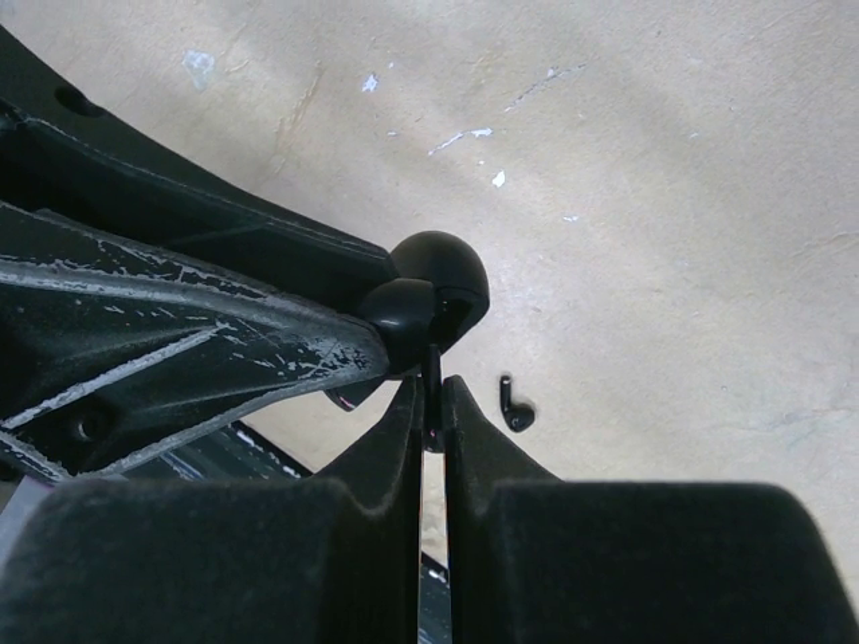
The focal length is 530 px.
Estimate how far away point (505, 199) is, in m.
0.244
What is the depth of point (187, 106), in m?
0.256
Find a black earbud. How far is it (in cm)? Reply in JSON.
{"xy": [520, 415], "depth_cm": 28.9}
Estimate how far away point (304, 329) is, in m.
0.107
